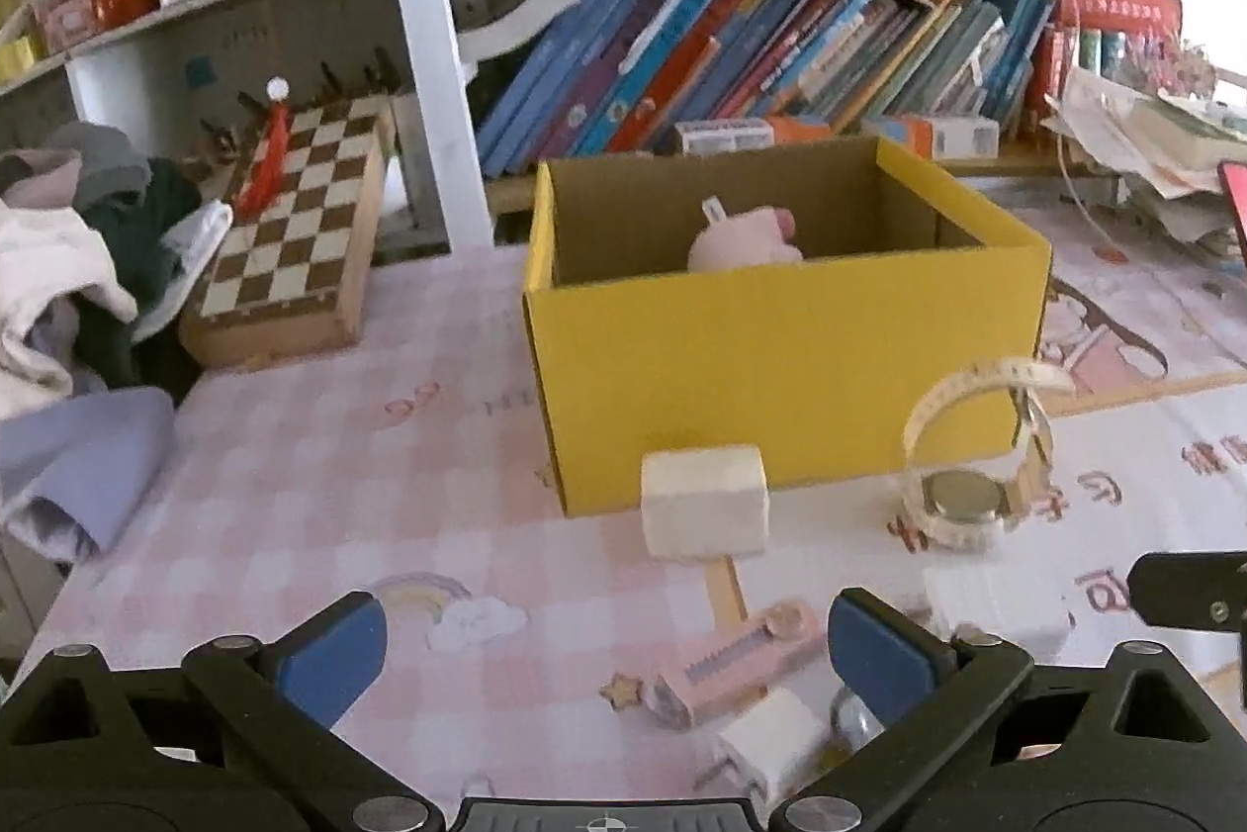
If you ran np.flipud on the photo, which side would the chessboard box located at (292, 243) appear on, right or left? left
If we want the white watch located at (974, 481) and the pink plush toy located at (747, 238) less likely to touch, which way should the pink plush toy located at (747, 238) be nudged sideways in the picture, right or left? left
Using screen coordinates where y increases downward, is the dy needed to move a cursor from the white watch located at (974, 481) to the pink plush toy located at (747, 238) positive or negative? negative
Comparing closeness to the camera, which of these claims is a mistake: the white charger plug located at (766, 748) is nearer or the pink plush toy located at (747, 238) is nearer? the pink plush toy is nearer
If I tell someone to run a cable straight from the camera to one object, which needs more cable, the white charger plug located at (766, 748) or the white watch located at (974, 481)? the white watch
